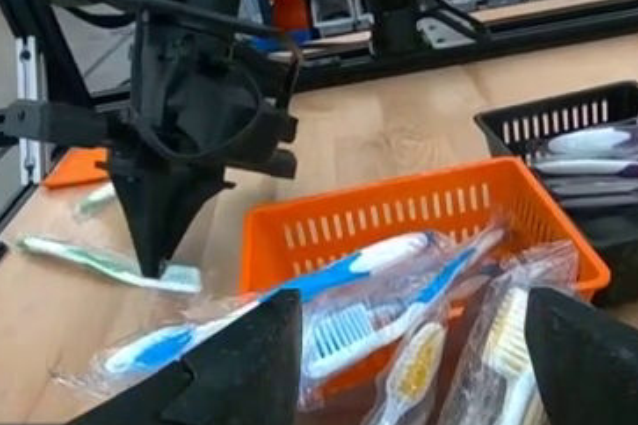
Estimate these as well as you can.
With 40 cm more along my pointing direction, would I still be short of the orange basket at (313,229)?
No.
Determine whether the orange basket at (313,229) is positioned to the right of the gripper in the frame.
No.
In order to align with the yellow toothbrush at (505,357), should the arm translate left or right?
Right.
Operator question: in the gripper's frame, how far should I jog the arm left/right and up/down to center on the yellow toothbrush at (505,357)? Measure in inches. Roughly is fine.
Right: 1 in and down: 2 in.
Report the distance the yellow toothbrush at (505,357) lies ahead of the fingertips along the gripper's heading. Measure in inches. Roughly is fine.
2 in.
